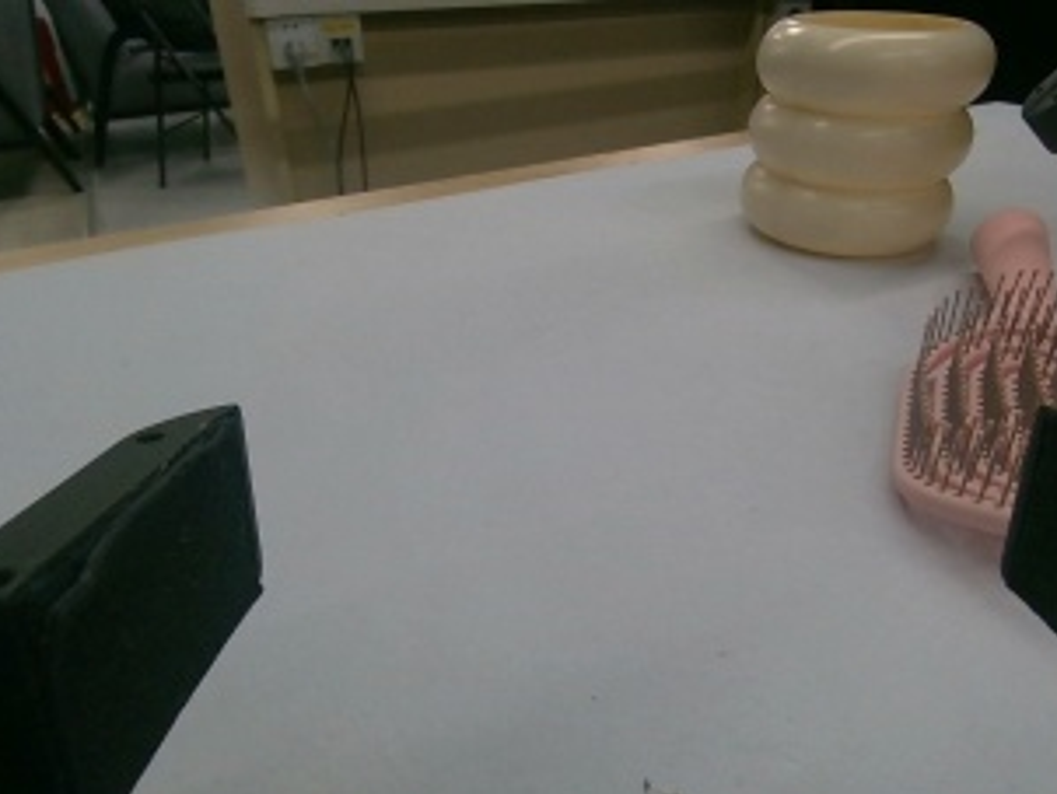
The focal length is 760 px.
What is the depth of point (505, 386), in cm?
26.9
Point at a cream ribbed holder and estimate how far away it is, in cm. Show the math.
Location: (876, 78)
Edge pixels: (750, 120), (966, 144)
Apparent size = √((966 - 750)² + (144 - 120)²) = 217 px
Actual size ≈ 9.6 cm
Distance from the camera = focal length · actual size / apparent size = 760 · 9.6 / 217 = 33.6 cm
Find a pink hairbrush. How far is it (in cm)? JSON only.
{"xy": [1030, 341], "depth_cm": 24.1}
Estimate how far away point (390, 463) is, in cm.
23.0
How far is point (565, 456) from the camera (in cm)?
23.3
